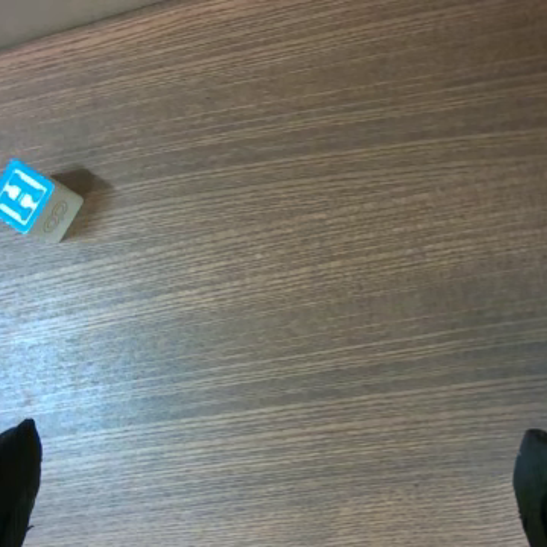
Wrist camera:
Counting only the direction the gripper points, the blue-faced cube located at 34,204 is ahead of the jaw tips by 6.7 inches.
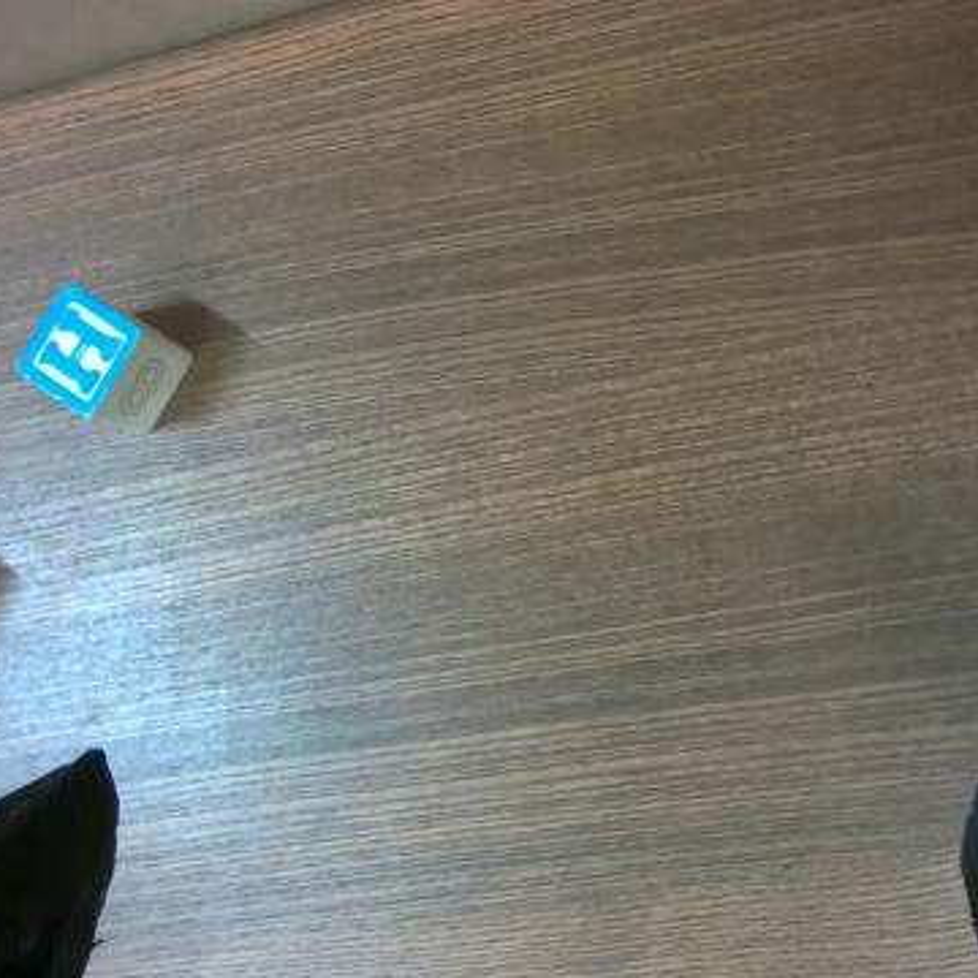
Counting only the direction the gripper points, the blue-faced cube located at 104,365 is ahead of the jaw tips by 6.6 inches.
